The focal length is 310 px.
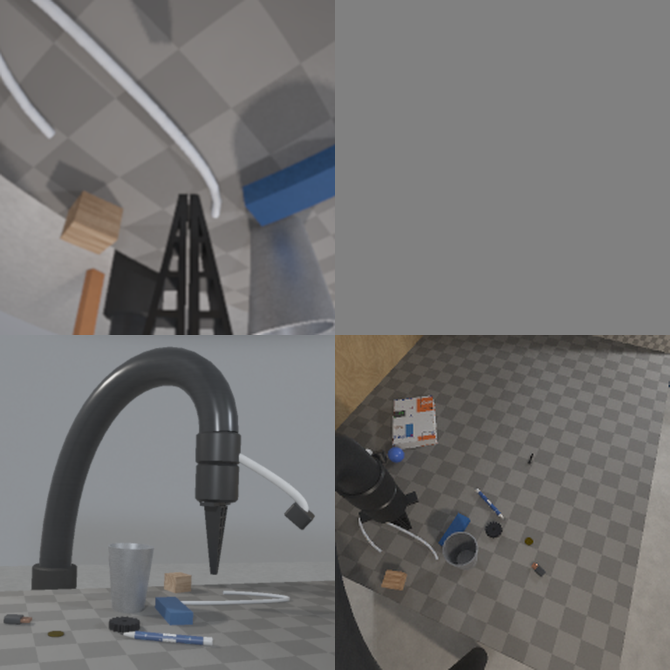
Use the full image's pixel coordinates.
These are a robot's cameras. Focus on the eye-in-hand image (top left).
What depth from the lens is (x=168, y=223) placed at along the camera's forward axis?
10.28 inches

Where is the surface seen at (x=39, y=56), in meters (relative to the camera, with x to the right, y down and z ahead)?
(-0.073, -0.062, 0.153)

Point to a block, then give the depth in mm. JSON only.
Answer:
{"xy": [306, 183], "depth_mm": 192}

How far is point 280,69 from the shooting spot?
0.153 metres

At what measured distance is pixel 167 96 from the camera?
170mm

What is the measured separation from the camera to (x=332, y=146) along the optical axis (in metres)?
0.190

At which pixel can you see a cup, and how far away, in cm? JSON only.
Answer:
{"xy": [286, 286], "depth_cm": 19.7}

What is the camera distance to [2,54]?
0.152 m

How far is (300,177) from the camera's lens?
194 mm

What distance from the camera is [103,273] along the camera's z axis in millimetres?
2068

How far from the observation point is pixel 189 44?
0.480 feet
